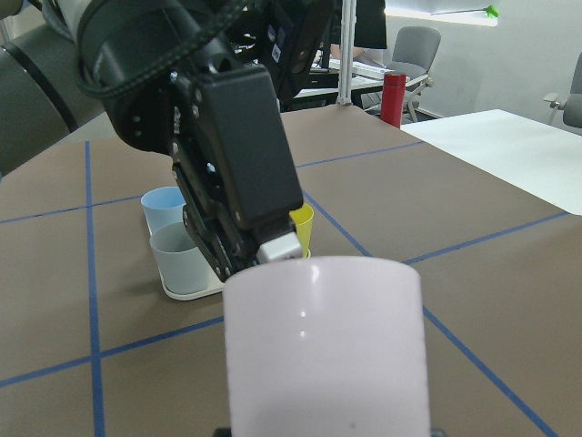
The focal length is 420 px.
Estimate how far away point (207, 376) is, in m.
0.465
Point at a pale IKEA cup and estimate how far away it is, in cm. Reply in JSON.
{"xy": [324, 331], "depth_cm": 13.7}
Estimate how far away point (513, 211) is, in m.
0.765
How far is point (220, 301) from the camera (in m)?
0.571
